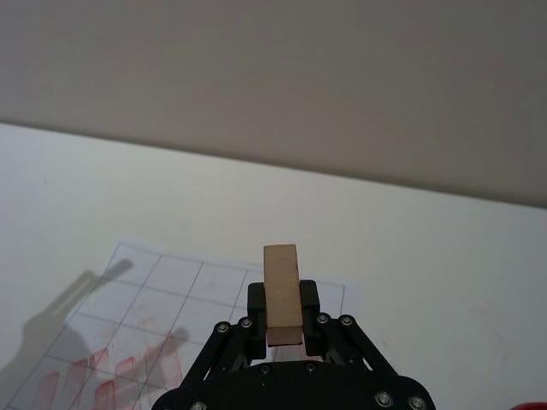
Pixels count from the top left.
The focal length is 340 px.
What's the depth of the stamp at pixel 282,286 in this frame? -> 16.3 centimeters
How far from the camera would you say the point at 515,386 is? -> 22.7 centimeters
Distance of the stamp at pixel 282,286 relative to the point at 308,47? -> 23.3 centimeters
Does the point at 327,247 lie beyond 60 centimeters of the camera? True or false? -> False
